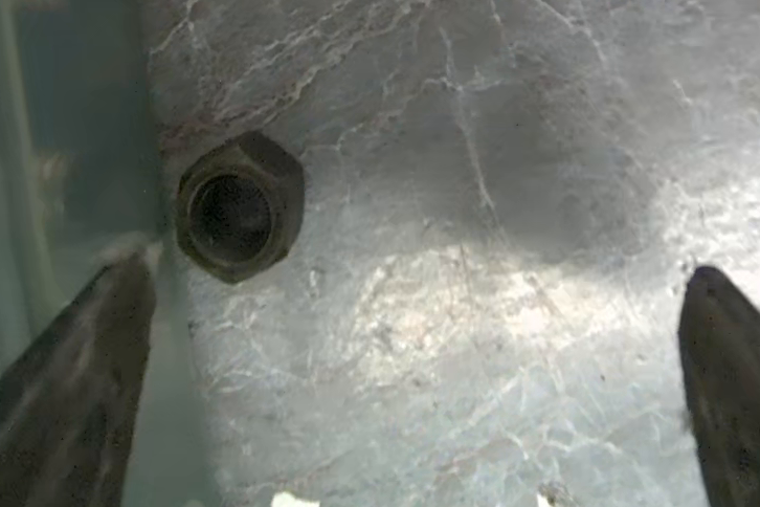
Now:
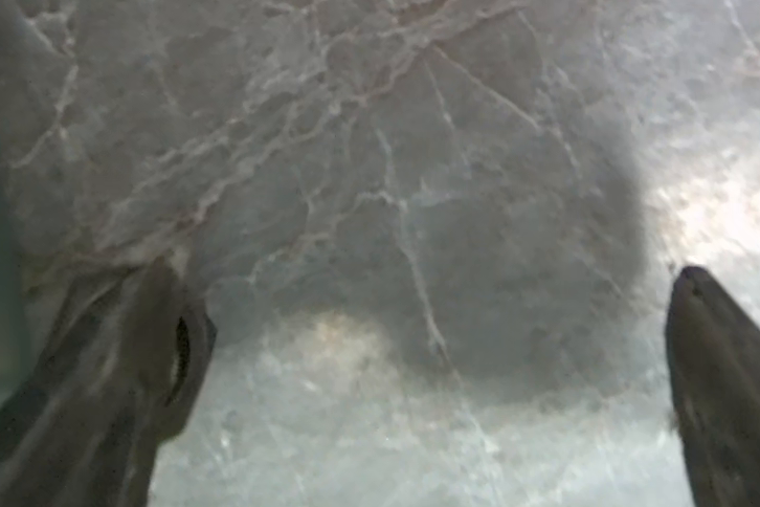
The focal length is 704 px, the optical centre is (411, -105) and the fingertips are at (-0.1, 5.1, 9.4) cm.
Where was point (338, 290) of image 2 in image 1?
[407, 158]
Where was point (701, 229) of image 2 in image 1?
[709, 113]
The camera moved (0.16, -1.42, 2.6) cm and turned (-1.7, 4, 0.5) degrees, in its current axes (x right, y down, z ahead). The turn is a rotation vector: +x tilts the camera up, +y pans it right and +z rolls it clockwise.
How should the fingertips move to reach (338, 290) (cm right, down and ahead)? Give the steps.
Match in image 1: (407, 158)
Lens distortion: small
Corrected for the turn = (407, 158) rotated by (1.7, -4, -0.5) degrees = (360, 135)
Parallax in y = 135 - 290 = -155 px
Pixels from centre = 135 - (-105) = 240 px
Depth = (focal length · move down - pixels from centre · move ahead) / parallax = (704 · (-1.42) - 240 · 2.6) / (-155) = (-999.68 - 624) / (-155) = -1623.68 / (-155) = 10.5 cm
Right of the camera ≈ -1.1 cm
Down from the camera ≈ 5.5 cm
From the fingertips = (right, down, depth) - fingertips = (-1.1, 5.5, 10.5) - (-0.1, 5.1, 9.4) = (-1.0, 0.4, 1.1) cm
If I closed now, would that point be between the fingertips? maybe
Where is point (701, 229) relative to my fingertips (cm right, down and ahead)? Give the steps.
Match in image 1: (709, 113)
Lens distortion: small
Corrected for the turn = (709, 113) rotated by (1.7, -4, -0.5) degrees = (652, 83)
Parallax in y = 83 - 229 = -146 px
Pixels from centre = 83 - (-105) = 188 px
Depth = (focal length · move down - pixels from centre · move ahead) / parallax = (704 · (-1.42) - 188 · 2.6) / (-146) = (-999.68 - 488.8) / (-146) = -1488.48 / (-146) = 10.2 cm
Right of the camera ≈ 4.2 cm
Down from the camera ≈ 4.5 cm
From the fingertips = (right, down, depth) - fingertips = (4.2, 4.5, 10.2) - (-0.1, 5.1, 9.4) = (4.3, -0.6, 0.8) cm
If I closed now, would that point be between the fingertips? maybe
